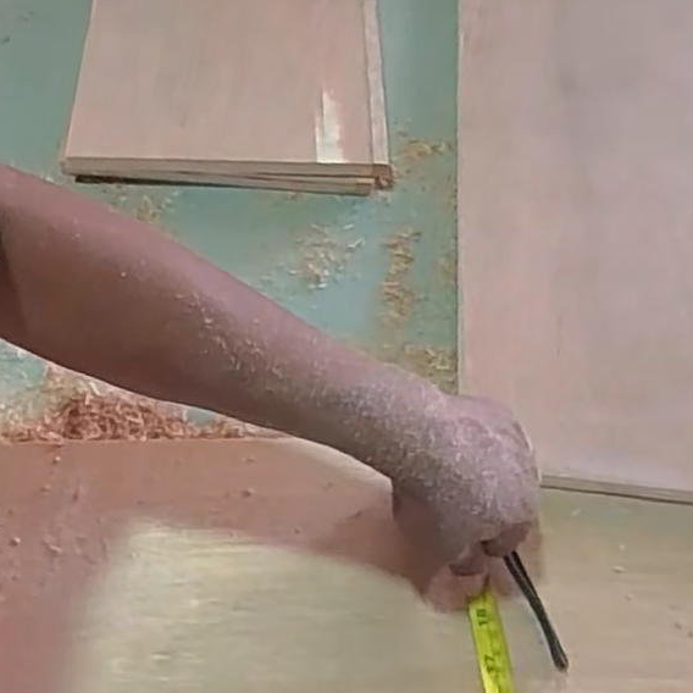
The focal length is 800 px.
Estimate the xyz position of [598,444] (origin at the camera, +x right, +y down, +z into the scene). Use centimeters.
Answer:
(16.4, 6.5, 55.6)

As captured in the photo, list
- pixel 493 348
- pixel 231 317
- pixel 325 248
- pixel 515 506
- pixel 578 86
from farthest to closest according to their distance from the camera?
pixel 578 86 > pixel 325 248 > pixel 493 348 > pixel 515 506 > pixel 231 317

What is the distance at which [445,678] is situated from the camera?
475 mm

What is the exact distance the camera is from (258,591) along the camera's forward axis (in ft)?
1.602

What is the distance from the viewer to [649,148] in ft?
2.288

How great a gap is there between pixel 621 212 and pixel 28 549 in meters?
0.499

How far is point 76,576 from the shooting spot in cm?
47.7

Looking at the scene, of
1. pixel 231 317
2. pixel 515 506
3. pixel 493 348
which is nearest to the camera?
pixel 231 317

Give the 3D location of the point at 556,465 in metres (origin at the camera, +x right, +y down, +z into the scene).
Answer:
(0.133, 0.077, 0.539)

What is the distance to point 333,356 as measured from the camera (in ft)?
1.260

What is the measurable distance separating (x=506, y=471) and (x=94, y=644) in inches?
10.17

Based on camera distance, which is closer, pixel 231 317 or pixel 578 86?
pixel 231 317

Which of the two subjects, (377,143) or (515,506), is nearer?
(515,506)

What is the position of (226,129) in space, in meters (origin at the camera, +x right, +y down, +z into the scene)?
(-0.100, -0.178, 0.653)

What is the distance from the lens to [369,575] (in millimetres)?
500

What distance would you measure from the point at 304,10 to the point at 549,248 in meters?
0.308

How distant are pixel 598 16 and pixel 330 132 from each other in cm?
31.2

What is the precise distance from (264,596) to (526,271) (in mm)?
305

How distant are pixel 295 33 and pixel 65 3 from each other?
22.1 cm

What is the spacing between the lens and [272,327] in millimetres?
374

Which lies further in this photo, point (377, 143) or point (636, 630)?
point (377, 143)

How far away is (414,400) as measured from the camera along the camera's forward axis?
395 millimetres

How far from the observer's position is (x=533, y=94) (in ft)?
2.376
